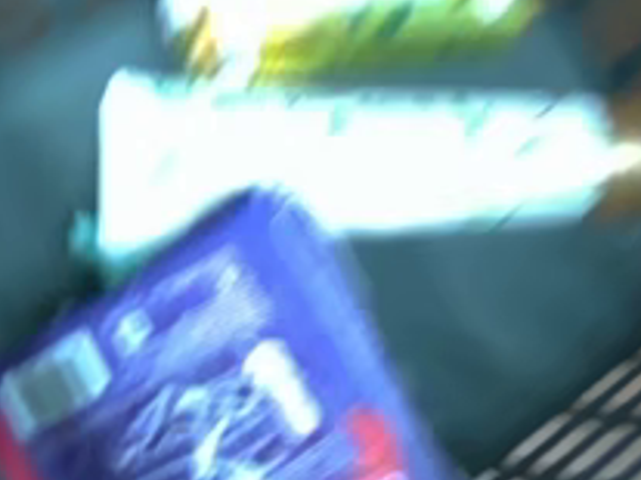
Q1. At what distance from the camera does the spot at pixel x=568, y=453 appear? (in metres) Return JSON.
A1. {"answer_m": 0.35}

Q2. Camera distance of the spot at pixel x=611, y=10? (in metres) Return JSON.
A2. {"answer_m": 0.41}

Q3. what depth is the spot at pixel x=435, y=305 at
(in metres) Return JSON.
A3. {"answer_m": 0.41}

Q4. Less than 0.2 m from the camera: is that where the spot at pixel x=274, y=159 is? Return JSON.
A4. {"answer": false}

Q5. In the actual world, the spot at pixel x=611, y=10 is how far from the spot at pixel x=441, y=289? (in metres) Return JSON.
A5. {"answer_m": 0.13}

